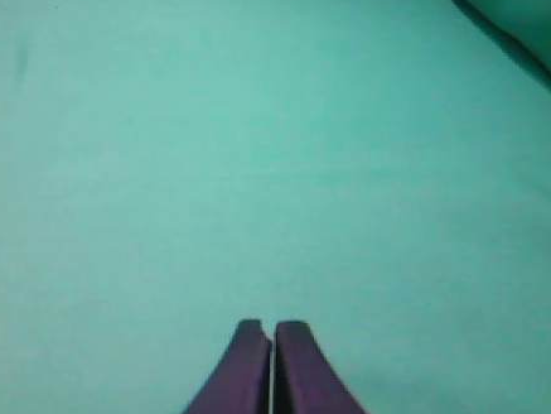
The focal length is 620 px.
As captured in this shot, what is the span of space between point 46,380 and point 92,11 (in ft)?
1.346

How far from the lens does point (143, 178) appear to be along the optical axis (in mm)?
365

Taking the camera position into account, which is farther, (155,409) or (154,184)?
(154,184)

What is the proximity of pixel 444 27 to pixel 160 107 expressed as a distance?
0.846 ft

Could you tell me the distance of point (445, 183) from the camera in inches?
13.97

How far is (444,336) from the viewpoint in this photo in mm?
272

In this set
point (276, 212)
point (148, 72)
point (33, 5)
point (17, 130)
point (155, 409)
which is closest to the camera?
point (155, 409)

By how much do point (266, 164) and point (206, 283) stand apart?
0.103 metres

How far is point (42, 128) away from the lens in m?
0.412

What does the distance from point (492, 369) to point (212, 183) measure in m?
0.180

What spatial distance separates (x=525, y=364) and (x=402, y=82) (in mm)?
247

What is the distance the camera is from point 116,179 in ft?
1.197

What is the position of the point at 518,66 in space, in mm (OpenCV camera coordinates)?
(182, -106, 463)

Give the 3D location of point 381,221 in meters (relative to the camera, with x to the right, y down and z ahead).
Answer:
(0.057, 0.008, 0.331)

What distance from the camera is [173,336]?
273mm

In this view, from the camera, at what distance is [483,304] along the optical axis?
11.20 inches

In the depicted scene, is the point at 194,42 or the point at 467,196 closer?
the point at 467,196

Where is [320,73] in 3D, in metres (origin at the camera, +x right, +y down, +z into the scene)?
(0.035, -0.101, 0.466)

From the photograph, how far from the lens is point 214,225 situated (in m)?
0.331

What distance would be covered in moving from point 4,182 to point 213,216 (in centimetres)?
13.0

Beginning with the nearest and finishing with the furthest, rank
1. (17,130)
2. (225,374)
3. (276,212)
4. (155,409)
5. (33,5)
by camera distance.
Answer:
(225,374) → (155,409) → (276,212) → (17,130) → (33,5)

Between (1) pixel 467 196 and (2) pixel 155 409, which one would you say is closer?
(2) pixel 155 409

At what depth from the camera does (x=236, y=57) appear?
492 mm
